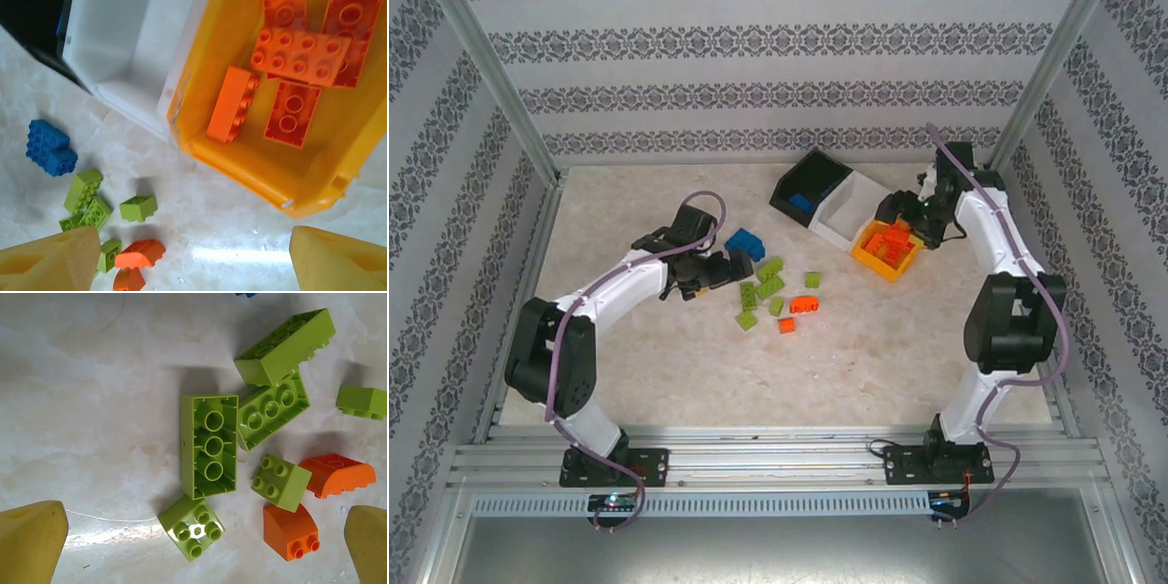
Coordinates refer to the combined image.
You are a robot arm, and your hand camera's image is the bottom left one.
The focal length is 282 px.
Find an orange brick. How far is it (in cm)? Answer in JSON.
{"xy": [290, 531], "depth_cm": 21.2}
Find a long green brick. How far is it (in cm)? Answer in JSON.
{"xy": [209, 445], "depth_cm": 18.0}
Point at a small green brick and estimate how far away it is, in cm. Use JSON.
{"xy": [192, 527], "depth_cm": 18.0}
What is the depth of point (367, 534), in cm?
8.3
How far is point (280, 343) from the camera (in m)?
0.173
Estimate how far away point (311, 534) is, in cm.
21.6
